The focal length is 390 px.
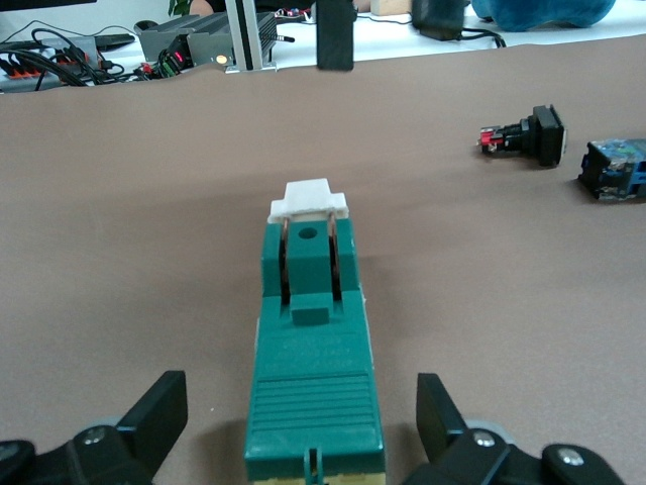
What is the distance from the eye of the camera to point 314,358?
140 millimetres

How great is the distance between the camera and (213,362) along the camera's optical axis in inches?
7.12

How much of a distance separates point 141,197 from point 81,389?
0.178 metres

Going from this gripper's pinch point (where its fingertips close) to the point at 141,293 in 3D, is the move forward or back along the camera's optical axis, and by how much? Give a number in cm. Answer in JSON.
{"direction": "forward", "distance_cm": 5.8}

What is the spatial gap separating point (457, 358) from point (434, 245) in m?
0.084

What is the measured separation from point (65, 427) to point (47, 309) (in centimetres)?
8.3

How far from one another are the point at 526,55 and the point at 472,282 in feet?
1.813

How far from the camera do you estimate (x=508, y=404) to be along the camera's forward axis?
15.5 centimetres

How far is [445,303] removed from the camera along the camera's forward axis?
201 millimetres

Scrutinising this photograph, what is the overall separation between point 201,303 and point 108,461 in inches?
4.70

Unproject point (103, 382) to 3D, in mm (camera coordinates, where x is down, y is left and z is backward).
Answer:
(61, 101, -175)

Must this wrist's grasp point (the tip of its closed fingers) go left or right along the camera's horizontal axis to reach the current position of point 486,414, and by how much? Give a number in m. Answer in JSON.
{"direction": "right", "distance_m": 0.073}

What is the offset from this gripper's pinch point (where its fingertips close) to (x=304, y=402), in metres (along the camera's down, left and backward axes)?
(-0.011, -0.003, 0.037)

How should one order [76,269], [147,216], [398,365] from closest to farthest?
[398,365] < [76,269] < [147,216]

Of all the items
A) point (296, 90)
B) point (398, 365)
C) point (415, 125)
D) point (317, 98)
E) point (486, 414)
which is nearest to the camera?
point (486, 414)

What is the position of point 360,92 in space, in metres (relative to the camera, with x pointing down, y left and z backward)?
(-0.197, -0.044, -0.498)

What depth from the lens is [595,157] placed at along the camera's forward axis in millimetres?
268

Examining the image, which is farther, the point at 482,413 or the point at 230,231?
the point at 230,231

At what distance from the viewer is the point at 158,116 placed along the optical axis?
0.474 meters

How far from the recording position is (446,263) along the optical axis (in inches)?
8.91

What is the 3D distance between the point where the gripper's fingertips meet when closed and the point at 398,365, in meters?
0.044

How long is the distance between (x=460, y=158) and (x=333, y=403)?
10.50 inches

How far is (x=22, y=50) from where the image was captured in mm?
636

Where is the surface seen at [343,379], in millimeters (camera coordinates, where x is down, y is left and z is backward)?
(45, -6, -133)

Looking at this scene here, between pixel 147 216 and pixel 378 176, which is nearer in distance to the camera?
pixel 147 216

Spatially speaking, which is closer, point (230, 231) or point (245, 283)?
point (245, 283)

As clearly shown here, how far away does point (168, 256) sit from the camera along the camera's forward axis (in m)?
0.249
